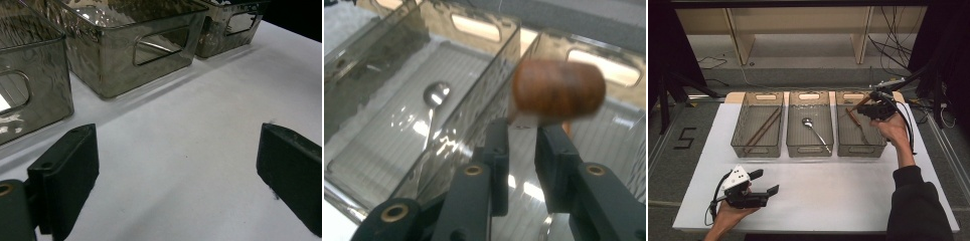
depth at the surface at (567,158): 0.07 m
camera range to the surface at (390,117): 0.31 m
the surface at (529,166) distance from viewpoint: 0.25 m
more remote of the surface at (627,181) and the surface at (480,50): The surface at (480,50)
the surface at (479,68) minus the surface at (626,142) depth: 0.09 m
